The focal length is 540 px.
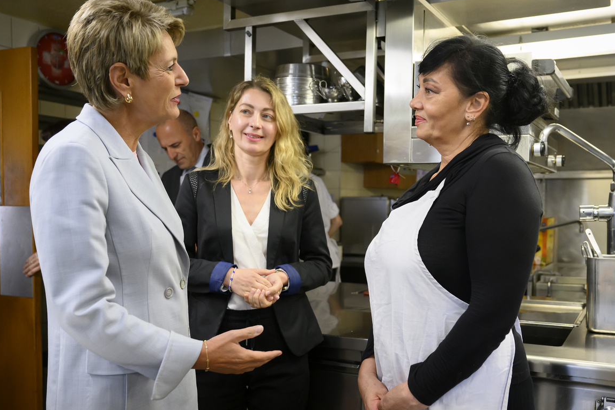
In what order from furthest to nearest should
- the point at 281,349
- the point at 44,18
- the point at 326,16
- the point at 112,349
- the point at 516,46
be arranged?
1. the point at 44,18
2. the point at 516,46
3. the point at 326,16
4. the point at 281,349
5. the point at 112,349

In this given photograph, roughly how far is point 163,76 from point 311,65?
124cm

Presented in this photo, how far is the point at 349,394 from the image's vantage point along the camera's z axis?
1.87 m

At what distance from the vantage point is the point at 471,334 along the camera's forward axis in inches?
44.0

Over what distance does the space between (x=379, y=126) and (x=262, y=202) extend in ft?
2.46

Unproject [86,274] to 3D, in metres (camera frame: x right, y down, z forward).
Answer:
(-0.39, 0.12, 0.94)

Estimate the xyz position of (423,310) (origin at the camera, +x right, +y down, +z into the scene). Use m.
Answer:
(0.26, 0.24, 1.21)

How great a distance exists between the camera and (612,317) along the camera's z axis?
182 cm

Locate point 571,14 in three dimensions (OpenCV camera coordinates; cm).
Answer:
(133, -96, 273)

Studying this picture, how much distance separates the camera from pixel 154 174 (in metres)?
1.24

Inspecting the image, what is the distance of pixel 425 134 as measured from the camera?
1.33 m

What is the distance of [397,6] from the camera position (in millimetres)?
2074

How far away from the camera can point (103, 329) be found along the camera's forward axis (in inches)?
37.5

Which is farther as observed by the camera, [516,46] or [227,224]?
[516,46]

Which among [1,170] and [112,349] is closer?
[112,349]

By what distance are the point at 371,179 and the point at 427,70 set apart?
5271 mm

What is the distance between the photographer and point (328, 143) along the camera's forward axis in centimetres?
618

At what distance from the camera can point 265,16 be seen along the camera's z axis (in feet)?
7.55

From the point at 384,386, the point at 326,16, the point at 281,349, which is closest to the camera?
the point at 384,386

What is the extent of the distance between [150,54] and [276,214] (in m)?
0.80

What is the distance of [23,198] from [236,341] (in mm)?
2158

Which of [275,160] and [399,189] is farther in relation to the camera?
[399,189]

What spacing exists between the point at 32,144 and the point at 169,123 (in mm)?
821
